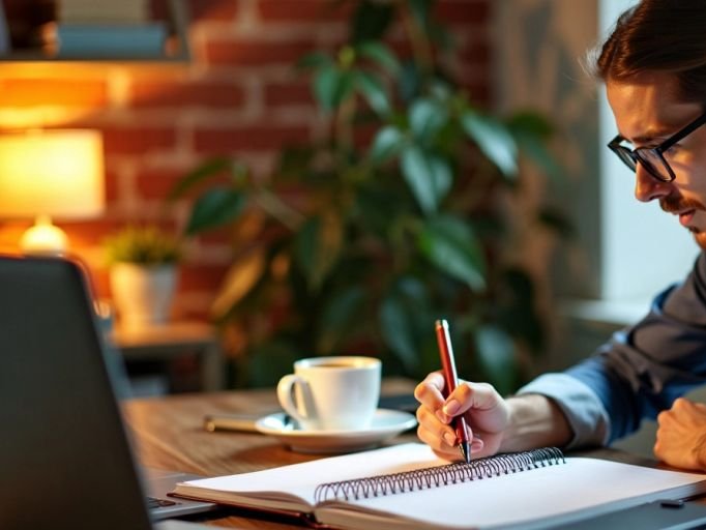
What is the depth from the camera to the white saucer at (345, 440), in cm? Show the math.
Opposite edges: (255, 429), (416, 423)
True span across the view ≈ 18.4 cm
Span in the image = √((416 - 255)² + (429 - 423)²) = 161 px
Focal length ≈ 1300 px
Distance = focal length · true span / span in the image = 1300 · 18.4 / 161 = 148.6 cm
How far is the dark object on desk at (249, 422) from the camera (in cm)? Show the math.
Opposite edges: (203, 425), (293, 421)
True span across the view ≈ 11.3 cm
Span in the image = √((293 - 203)² + (425 - 421)²) = 90 px
Distance = focal length · true span / span in the image = 1300 · 11.3 / 90 = 163.2 cm
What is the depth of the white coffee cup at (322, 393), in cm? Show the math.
Opposite edges: (276, 393), (380, 393)
True span across the view ≈ 12.0 cm
Span in the image = 380 - 276 = 104 px
Distance = focal length · true span / span in the image = 1300 · 12.0 / 104 = 150.0 cm
